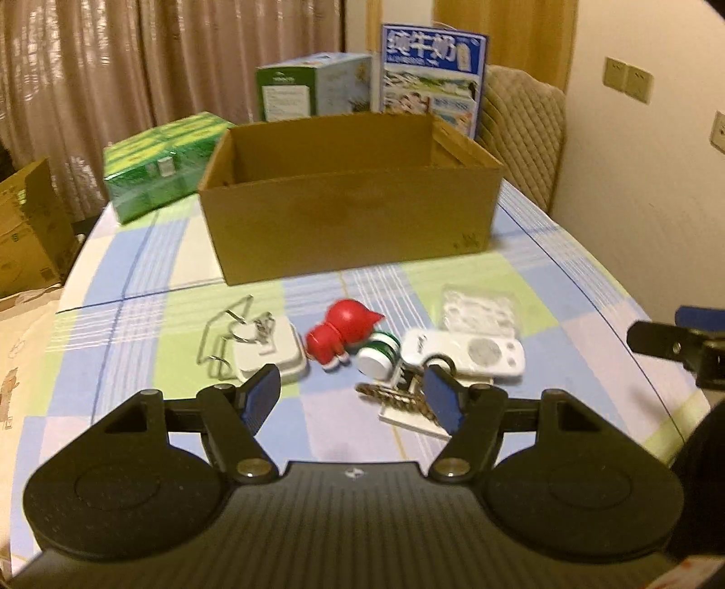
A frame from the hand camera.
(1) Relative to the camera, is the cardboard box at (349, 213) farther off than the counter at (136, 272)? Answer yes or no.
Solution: no
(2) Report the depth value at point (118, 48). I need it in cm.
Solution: approx. 90.7 cm
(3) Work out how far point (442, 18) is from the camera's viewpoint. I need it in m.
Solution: approx. 0.587 m
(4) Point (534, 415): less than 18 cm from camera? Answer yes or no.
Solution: yes
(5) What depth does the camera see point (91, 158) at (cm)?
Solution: approx. 119.7 cm
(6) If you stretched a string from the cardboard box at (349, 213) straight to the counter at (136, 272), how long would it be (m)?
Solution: approx. 0.311 m
